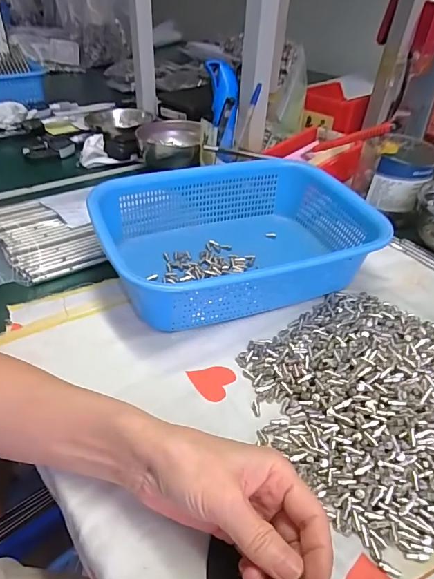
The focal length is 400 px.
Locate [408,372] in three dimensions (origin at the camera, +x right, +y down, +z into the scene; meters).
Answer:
(0.153, 0.073, 0.323)

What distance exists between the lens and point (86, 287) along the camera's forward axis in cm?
43.8

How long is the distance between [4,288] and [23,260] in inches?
2.06

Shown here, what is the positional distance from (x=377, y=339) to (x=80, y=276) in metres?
0.32

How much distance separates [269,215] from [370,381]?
0.994 ft

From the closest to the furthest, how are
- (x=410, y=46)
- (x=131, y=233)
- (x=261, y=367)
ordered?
(x=261, y=367)
(x=131, y=233)
(x=410, y=46)

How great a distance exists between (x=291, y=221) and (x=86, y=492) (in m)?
0.43

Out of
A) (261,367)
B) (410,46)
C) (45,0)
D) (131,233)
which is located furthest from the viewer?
(45,0)

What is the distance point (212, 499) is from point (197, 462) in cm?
2.0

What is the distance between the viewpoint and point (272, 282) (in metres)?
0.44

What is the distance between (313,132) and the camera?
68.8 centimetres

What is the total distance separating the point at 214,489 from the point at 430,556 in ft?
0.50

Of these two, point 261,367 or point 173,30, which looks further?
point 173,30

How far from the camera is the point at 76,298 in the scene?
422 mm

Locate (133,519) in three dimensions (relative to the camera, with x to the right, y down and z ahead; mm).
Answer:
(-55, 151, 231)

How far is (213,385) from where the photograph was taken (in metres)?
0.33

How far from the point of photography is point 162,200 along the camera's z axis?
19.73 inches

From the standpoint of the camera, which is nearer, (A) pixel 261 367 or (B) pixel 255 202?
(A) pixel 261 367

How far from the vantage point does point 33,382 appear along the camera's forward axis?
26.6 centimetres

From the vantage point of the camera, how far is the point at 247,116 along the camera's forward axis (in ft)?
2.06

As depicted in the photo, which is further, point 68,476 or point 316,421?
point 316,421

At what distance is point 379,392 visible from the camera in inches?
12.27

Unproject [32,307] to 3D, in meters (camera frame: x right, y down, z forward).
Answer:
(-0.193, 0.025, 0.406)
